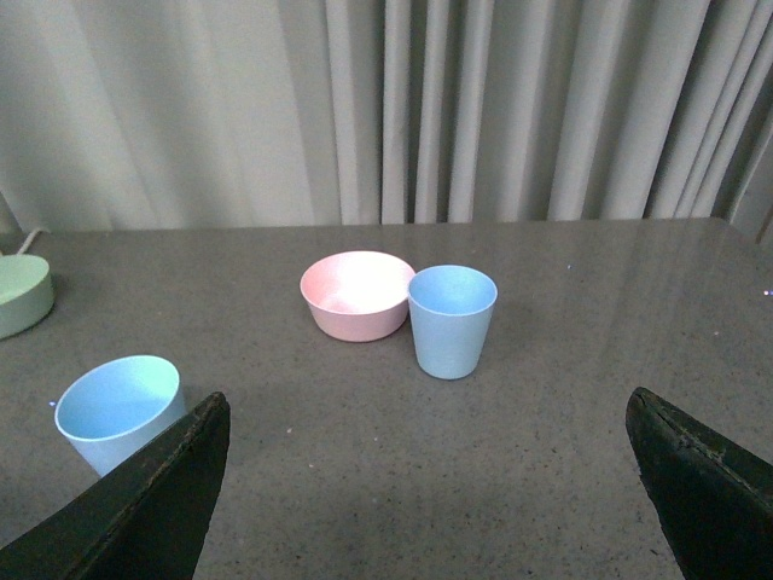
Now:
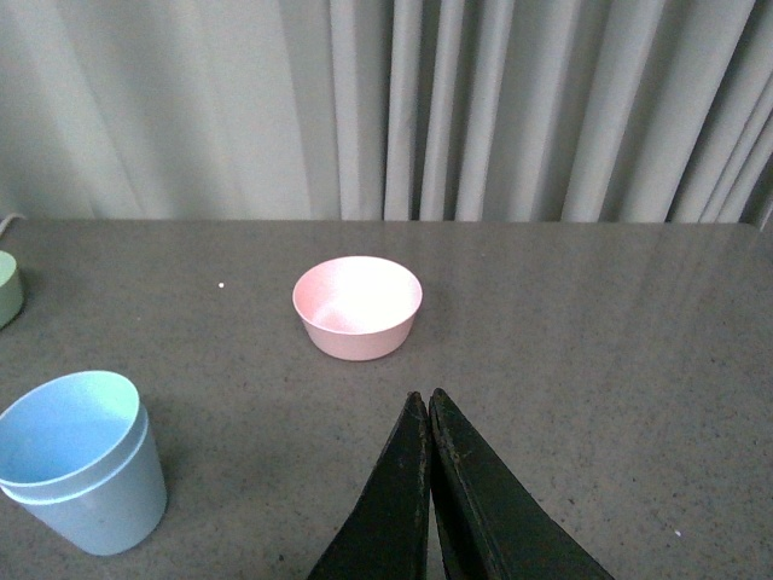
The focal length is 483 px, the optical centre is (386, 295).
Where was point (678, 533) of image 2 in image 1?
hidden
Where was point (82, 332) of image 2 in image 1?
[109, 326]
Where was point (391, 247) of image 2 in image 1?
[389, 246]
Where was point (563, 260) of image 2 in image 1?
[548, 253]
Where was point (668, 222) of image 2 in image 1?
[645, 219]
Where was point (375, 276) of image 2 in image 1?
[374, 268]
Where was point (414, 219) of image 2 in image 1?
[410, 222]
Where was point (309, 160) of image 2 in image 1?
[311, 169]
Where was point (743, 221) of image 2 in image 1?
[714, 215]
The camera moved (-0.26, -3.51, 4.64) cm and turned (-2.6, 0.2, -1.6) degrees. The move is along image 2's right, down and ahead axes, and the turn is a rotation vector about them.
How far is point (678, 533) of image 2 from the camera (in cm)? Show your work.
In image 1: hidden, so can't triangulate
Estimated depth ≈ 31.0 cm
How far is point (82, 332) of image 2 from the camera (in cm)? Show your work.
In image 1: (109, 326)
Lens distortion: small
Corrected for the turn = (109, 326) rotated by (2.6, -0.2, 1.6) degrees = (107, 296)
Parallax in y = 296 - 332 = -36 px
Pixels from centre = 296 - 295 = 1 px
Depth = (focal length · move down - pixels from centre · move ahead) / parallax = (483 · (-3.51) - 1 · 4.64) / (-36) = (-1695.33 - 4.64) / (-36) = -1699.97 / (-36) = 47.2 cm
